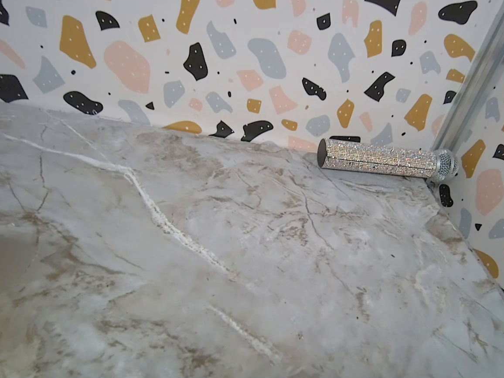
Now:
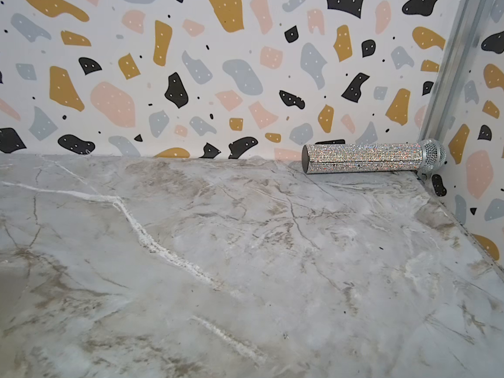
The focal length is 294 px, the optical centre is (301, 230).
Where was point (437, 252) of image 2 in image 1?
[445, 266]
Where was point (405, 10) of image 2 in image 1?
[441, 15]
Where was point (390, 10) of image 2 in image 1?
[427, 12]
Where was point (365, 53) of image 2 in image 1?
[394, 53]
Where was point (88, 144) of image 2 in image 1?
[95, 104]
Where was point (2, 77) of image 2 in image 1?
[9, 18]
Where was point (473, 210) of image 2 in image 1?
[478, 226]
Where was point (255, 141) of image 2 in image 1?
[270, 126]
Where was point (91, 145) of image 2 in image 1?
[99, 106]
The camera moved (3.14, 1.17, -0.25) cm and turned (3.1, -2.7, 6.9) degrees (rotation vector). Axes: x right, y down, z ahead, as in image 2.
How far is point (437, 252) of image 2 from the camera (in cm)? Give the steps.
Match in image 1: (445, 266)
Lens distortion: small
Without the rotation = (445, 266) rotated by (-3.1, 2.7, -6.9) degrees = (468, 264)
Parallax in x = 468 − 437 = 31 px
Pixels from centre = 468 − 301 = 167 px
Depth = (focal length × move right − pixels from centre × move ahead) / parallax = (294 × 3.14 − 167 × (-0.25)) / 31 = (923.16 − (-41.75)) / 31 = 964.91 / 31 = 31.1 cm
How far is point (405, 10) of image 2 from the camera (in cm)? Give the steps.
Match in image 1: (441, 15)
Lens distortion: small, but non-square pixels can throw off triangulation
Estimated depth ≈ 40.8 cm
